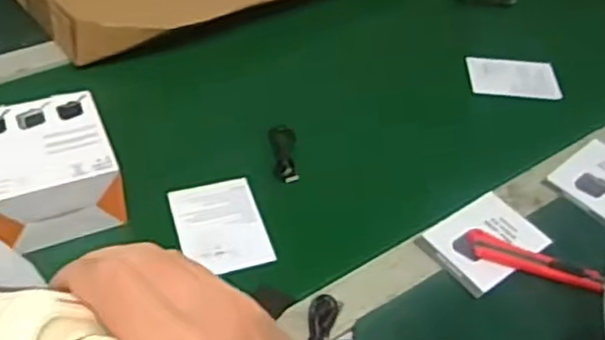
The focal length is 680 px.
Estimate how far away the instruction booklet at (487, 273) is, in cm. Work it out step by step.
Endpoints: (447, 270), (521, 214)
Real size ~ 7.9 cm
Size in the image = sqrt((521 - 447)**2 + (270 - 214)**2) = 93 px
Distance from the camera = focal length * real size / size in the image = 680 * 7.9 / 93 = 57.8 cm
